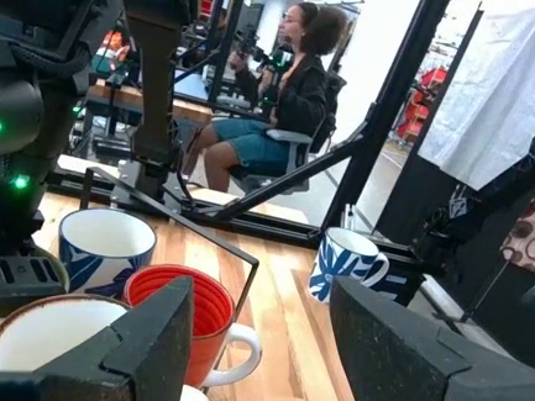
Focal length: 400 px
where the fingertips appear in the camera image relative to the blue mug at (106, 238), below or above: Below.
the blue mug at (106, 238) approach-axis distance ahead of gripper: 24 centimeters.
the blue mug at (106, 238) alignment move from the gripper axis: Left 12 centimeters, then down 8 centimeters.
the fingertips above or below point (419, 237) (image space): Below.
